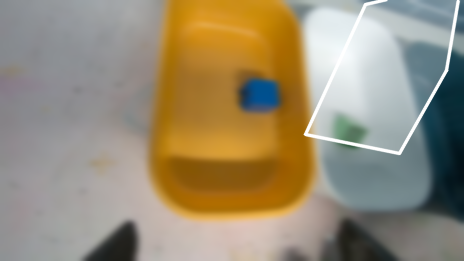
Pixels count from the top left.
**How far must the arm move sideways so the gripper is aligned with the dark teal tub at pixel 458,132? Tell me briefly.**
Around 36.9 cm to the right.

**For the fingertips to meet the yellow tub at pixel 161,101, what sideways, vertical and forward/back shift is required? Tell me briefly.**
Move 6.9 cm to the left, 0.8 cm up and 11.5 cm forward.

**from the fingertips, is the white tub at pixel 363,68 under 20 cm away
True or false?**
false

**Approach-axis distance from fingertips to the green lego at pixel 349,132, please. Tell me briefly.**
18.0 cm more.

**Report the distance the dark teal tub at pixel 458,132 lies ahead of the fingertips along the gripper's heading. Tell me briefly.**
22.1 cm in the pointing direction.

